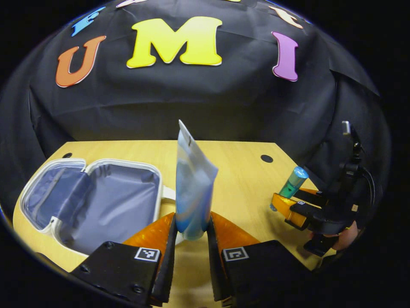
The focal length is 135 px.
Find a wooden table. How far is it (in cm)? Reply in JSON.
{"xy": [238, 171], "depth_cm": 42.3}
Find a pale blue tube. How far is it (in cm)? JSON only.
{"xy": [193, 179], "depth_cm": 9.1}
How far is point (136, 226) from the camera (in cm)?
22.5
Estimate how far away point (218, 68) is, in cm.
38.7
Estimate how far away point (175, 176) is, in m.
0.391
